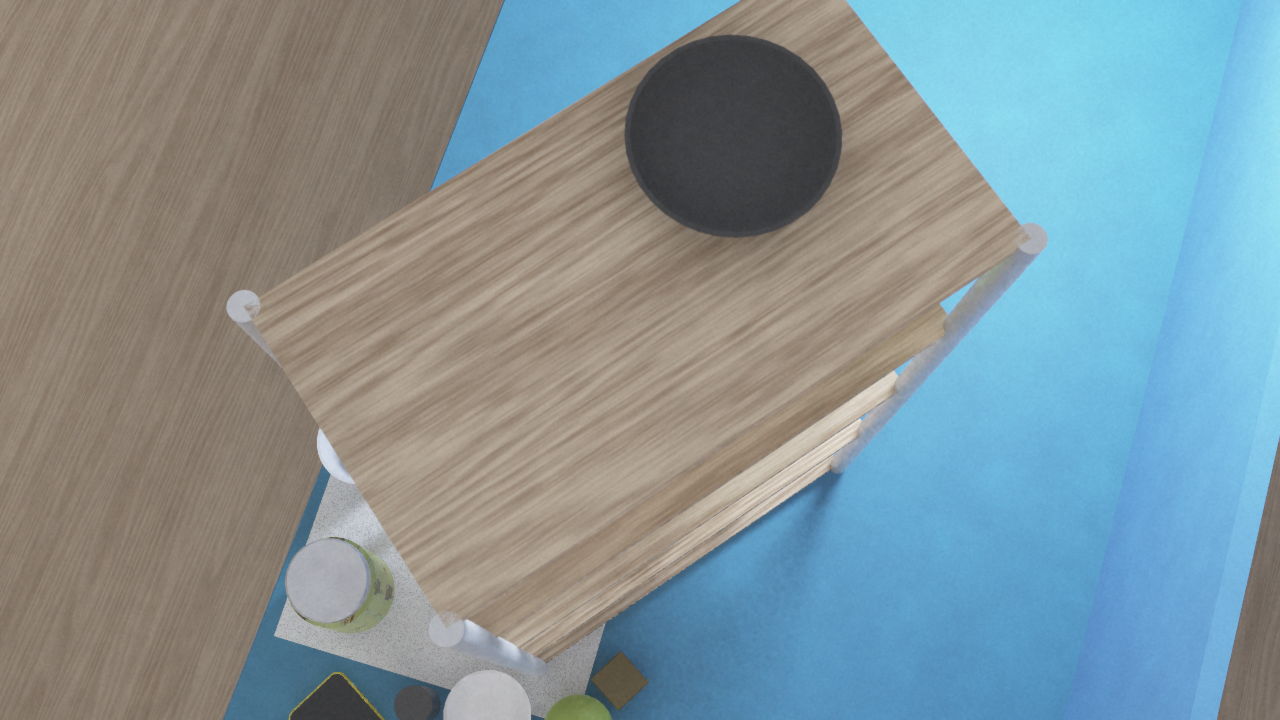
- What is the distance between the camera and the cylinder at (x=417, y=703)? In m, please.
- 1.35 m
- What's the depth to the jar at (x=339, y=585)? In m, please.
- 1.31 m
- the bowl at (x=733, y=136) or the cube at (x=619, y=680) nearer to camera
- The bowl
